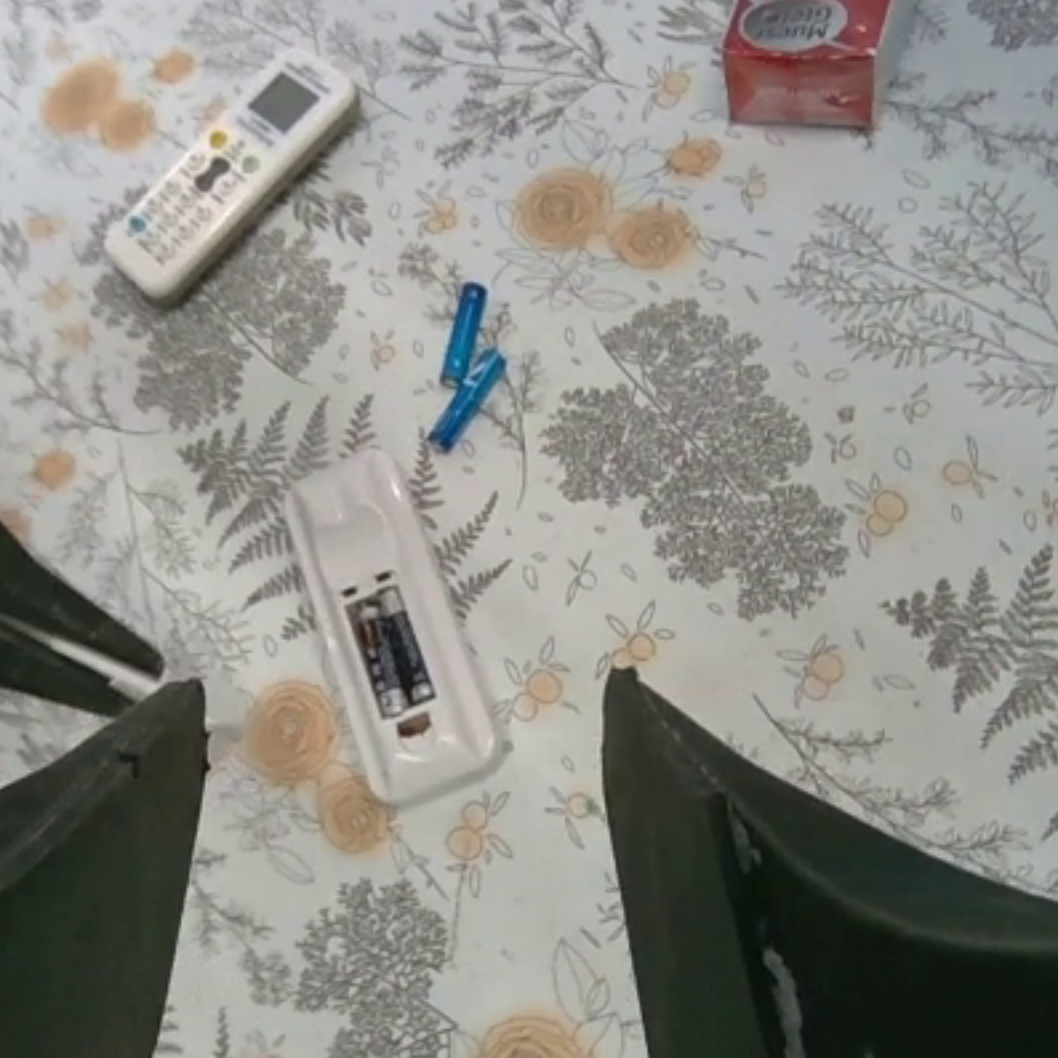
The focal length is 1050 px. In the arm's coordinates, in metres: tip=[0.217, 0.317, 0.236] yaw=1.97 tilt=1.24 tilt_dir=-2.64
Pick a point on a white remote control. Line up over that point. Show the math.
White remote control: at (238, 169)
Where the gripper would land: (617, 847)
Offset right in the picture: about -0.142 m
Offset up in the picture: about 0.292 m
Picture right, in the arm's axes = (cos(yaw), sin(yaw)) = (cos(1.97), sin(1.97)) = (-0.389, 0.921)
Picture up, in the arm's axes = (-sin(yaw), cos(yaw)) = (-0.921, -0.389)
Move = offset right * picture right + offset up * picture up = -0.142 * (-0.389, 0.921) + 0.292 * (-0.921, -0.389) = (-0.214, -0.244) m
Goal = tip + move = (0.217, 0.317) + (-0.214, -0.244) = (0.003, 0.073) m
Length of the move = sqrt((-0.214)^2 + (-0.244)^2) = 0.325 m
Already lined up (within 0.02 m)? 0.325 >= 0.02, so no
